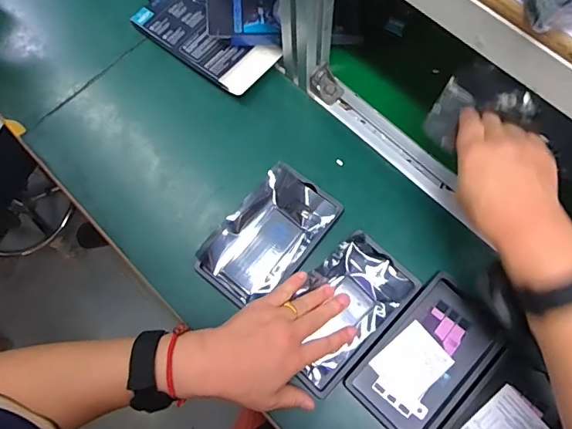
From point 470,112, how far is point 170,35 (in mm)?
375

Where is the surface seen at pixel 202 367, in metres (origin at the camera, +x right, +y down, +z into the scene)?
(-0.072, 0.132, 0.371)

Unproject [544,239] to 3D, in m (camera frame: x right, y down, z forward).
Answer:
(0.195, 0.019, 0.324)

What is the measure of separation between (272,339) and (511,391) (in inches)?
9.85

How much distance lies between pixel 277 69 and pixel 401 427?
43.1cm

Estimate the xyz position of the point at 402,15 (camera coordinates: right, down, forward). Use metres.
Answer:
(0.151, -0.258, 0.557)

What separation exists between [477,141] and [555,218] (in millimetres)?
88

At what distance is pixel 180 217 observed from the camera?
0.499 metres

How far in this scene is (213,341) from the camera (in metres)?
0.382

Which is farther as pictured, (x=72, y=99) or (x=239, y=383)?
(x=72, y=99)

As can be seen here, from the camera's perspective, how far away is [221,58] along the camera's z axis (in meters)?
0.531

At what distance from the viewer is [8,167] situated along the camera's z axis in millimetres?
799

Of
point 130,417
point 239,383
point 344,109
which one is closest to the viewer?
point 239,383

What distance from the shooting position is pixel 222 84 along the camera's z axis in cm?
52.7

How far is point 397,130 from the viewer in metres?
0.537

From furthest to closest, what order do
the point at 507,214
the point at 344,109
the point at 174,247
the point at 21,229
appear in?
the point at 21,229 > the point at 344,109 > the point at 174,247 > the point at 507,214

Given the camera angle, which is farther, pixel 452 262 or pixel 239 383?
pixel 452 262

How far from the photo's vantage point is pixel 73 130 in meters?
0.539

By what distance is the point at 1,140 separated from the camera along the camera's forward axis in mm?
757

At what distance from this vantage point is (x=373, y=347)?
1.444 feet

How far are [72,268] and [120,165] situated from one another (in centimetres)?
85.7

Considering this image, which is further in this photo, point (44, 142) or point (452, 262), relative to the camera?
point (44, 142)

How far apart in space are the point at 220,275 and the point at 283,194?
11.6cm
